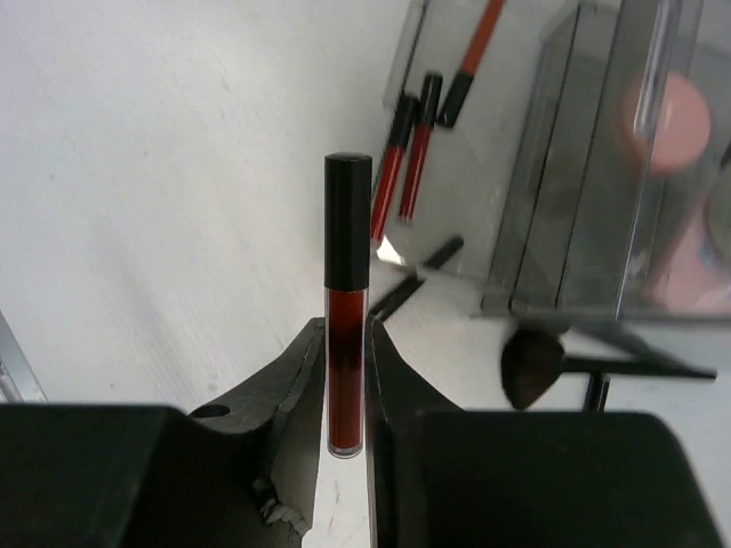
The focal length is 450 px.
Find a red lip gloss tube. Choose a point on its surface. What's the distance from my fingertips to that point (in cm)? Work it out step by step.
Where the fingertips would meet: pixel (346, 330), depth: about 14.9 cm
Red lip gloss tube: pixel (348, 171), depth: about 11.9 cm
Forward = object depth - fingertip depth = 11.9 - 14.9 = -3.0 cm
Right of the fingertips: about 0.2 cm
Down from the fingertips: about -4.6 cm
Straight-line distance = sqrt(forward^2 + right^2 + down^2) = sqrt((-3.0)^2 + 0.2^2 + (-4.6)^2) = 5.5 cm
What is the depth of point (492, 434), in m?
0.032
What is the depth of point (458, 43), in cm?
37.0
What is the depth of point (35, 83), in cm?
32.1
